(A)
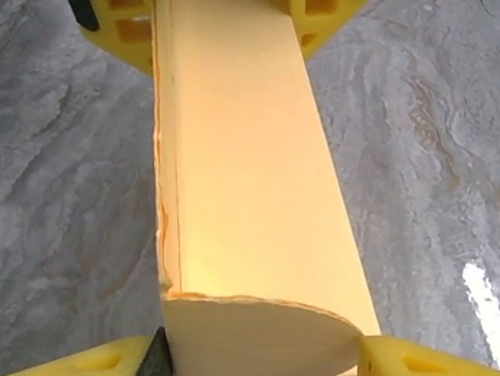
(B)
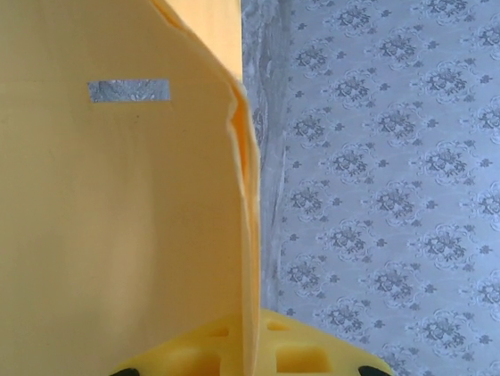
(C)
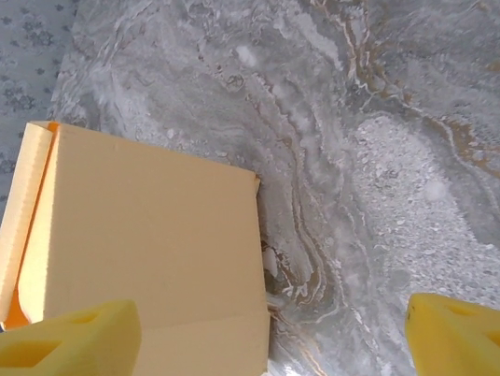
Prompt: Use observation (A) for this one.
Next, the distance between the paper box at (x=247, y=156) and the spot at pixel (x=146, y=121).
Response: In the real scene, the paper box at (x=247, y=156) and the spot at pixel (x=146, y=121) are separated by 17.9 cm, point to point.

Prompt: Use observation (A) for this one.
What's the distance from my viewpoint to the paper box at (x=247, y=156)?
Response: The depth at the paper box at (x=247, y=156) is 12.4 cm.

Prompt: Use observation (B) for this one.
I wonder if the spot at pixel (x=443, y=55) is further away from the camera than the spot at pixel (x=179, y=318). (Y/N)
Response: Y

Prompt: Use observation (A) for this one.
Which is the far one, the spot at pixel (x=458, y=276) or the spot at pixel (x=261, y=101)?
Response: Comparing the spot at pixel (x=261, y=101) and the spot at pixel (x=458, y=276), the more distant object is the spot at pixel (x=458, y=276).

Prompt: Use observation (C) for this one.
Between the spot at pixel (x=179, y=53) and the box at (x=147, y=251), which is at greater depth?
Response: As for the spot at pixel (x=179, y=53) and the box at (x=147, y=251), the farther away is the spot at pixel (x=179, y=53).

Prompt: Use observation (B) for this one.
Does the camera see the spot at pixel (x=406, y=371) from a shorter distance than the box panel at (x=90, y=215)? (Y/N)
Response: N

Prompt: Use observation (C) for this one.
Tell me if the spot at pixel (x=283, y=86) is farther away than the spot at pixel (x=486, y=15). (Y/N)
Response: Y

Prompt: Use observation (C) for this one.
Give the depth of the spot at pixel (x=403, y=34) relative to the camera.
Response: The depth of the spot at pixel (x=403, y=34) is 22.7 cm.

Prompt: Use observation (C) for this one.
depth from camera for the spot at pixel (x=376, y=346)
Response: The estimated depth of the spot at pixel (x=376, y=346) from the camera is 21.1 cm.

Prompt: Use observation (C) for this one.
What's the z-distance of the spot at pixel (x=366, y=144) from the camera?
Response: The depth of the spot at pixel (x=366, y=144) is 23.4 cm.

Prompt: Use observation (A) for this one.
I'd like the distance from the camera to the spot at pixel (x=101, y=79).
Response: From where the picture was taken, the spot at pixel (x=101, y=79) is about 31.5 cm away.

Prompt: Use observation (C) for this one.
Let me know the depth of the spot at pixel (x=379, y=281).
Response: The camera sees the spot at pixel (x=379, y=281) at a depth of 21.5 cm.

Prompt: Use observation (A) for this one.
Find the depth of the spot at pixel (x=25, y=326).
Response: The depth of the spot at pixel (x=25, y=326) is 22.7 cm.

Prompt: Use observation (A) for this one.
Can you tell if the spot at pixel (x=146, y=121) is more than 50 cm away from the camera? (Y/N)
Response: N

